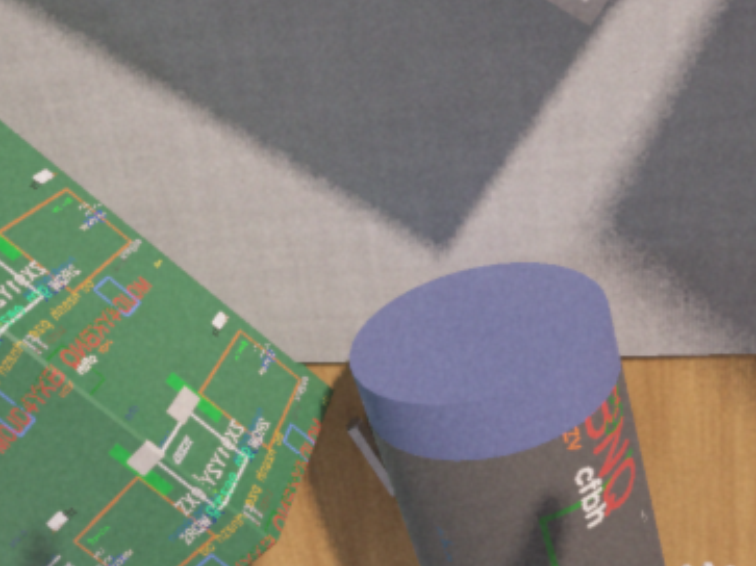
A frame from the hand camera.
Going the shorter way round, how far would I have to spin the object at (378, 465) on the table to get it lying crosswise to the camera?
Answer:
59°
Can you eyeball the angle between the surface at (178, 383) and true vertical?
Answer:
0°
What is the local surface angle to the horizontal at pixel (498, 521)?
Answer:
1°
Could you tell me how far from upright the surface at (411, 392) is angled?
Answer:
1°
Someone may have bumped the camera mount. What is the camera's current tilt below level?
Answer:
61°
